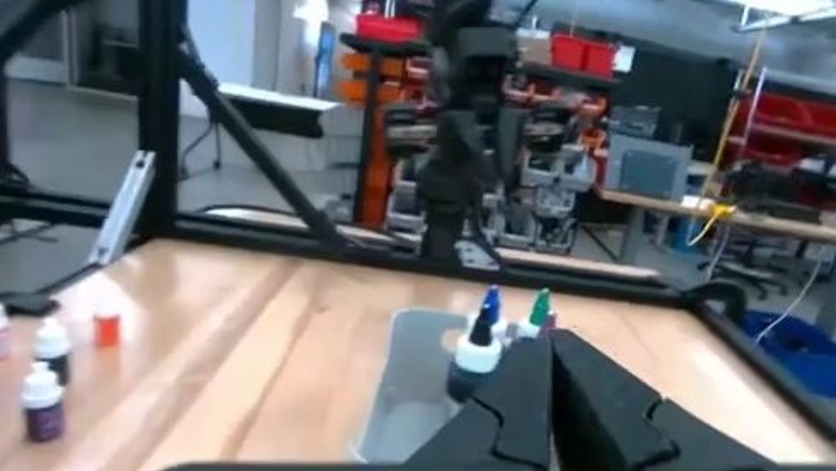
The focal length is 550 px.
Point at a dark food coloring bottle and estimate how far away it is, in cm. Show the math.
Position in the image: (41, 395)
Edges: (39, 362), (45, 440)
Span in pixels = sqrt((45 - 39)^2 + (440 - 362)^2) = 78 px
Real span ≈ 4.8 cm
Depth = focal length * real span / span in pixels = 550 * 4.8 / 78 = 33.8 cm
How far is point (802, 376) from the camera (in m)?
2.426
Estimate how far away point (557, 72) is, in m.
2.198
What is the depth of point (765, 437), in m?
0.489
